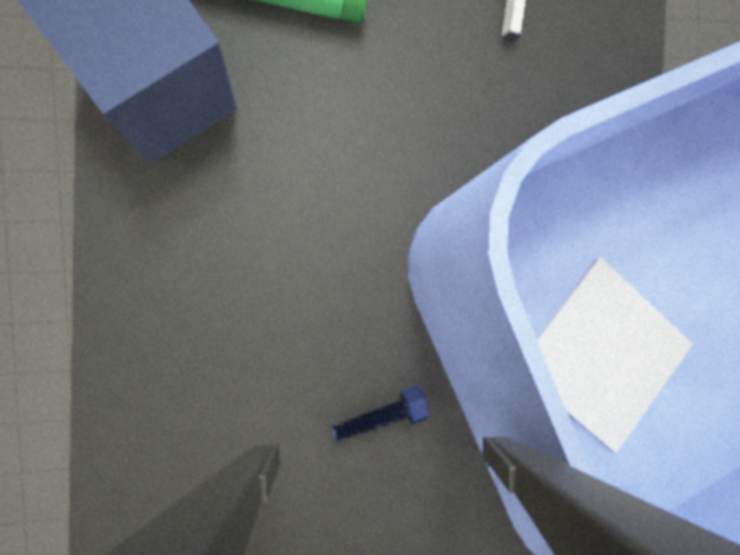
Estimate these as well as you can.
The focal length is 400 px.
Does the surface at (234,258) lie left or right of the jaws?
left
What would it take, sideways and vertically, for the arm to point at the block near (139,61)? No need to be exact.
8cm to the left and 14cm up to line up with the block near (139,61).
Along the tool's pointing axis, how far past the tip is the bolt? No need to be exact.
About 4cm along the axis.
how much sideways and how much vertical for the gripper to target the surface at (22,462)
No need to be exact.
You'd go 16cm to the left and 2cm down.
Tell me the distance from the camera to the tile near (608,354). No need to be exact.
I'd say 21cm.
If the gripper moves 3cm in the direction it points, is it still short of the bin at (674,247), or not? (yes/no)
Yes
